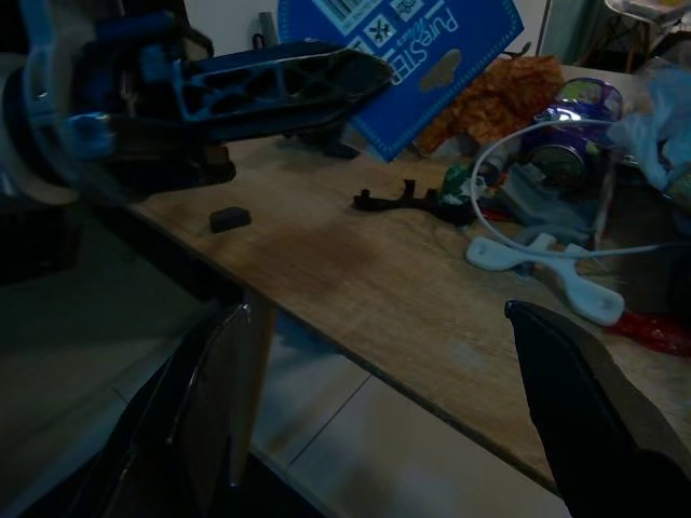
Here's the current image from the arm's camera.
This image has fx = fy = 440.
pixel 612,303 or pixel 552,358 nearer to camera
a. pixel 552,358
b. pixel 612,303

a.

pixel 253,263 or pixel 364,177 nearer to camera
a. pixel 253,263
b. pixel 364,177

a.

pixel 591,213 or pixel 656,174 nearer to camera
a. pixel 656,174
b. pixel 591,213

a.

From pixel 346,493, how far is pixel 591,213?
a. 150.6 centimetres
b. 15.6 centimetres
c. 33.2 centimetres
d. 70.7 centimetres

d.

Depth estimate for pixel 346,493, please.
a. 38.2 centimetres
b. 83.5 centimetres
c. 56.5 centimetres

b.

